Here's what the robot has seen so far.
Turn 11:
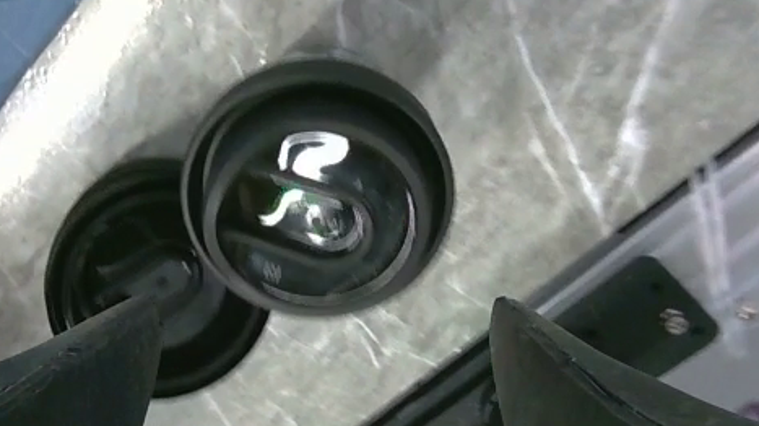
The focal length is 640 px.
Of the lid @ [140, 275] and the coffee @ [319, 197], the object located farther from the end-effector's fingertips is the lid.
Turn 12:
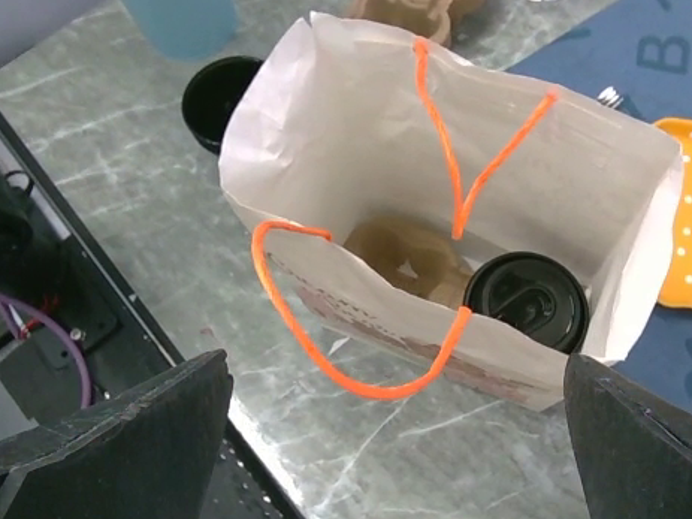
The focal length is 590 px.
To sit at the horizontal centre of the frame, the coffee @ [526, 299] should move left.
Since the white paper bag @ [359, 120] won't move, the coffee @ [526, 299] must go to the left in the image to meet it.
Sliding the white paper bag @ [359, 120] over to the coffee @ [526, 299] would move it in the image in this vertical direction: down.
